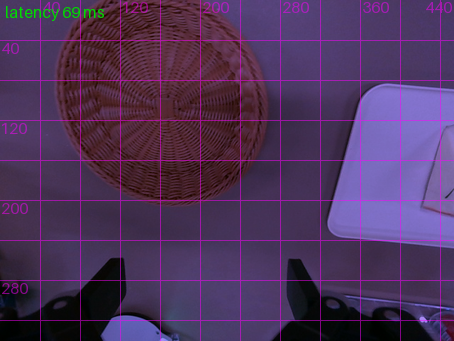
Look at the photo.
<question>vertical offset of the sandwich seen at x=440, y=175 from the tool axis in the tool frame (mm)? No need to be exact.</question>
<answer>Shift 5 millimetres up to line up.</answer>
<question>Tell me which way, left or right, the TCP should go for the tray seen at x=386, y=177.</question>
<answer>Right, judging by the image.</answer>
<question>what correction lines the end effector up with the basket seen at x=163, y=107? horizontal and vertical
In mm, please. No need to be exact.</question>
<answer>85 millimetres to the left and 109 millimetres up in the tool frame.</answer>
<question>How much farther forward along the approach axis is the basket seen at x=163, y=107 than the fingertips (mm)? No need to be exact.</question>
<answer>Something like 272 millimetres.</answer>
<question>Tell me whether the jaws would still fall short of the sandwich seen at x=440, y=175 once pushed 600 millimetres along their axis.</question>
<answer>Nope</answer>
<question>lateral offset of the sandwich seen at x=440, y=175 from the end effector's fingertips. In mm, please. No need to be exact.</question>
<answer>My estimate is 351 millimetres to the right.</answer>
